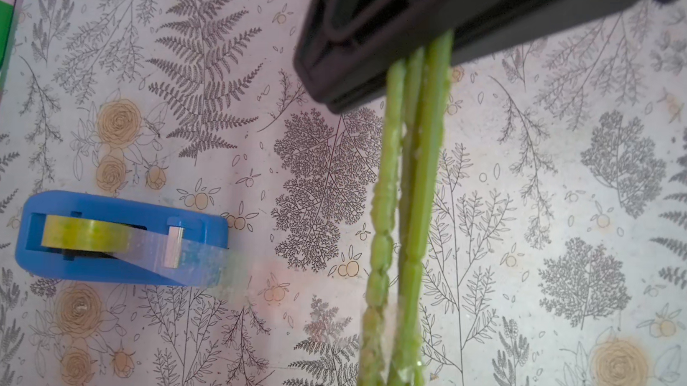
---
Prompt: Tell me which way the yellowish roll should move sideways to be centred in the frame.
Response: right

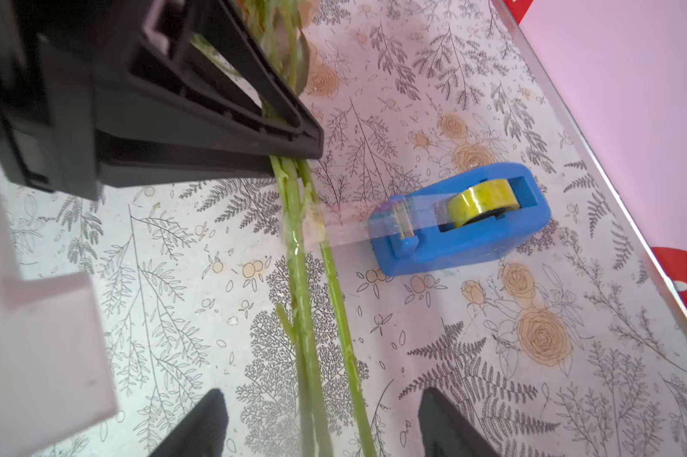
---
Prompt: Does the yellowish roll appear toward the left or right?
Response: right

